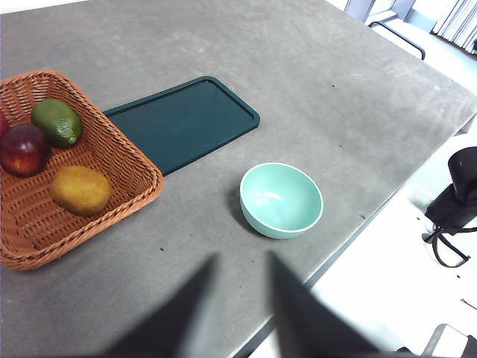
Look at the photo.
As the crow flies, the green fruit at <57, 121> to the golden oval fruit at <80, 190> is 4.8 inches.
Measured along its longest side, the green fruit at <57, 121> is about 2.9 inches.
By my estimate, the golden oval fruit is 16.1 inches from the camera.
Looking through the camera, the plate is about 23.5 inches away.
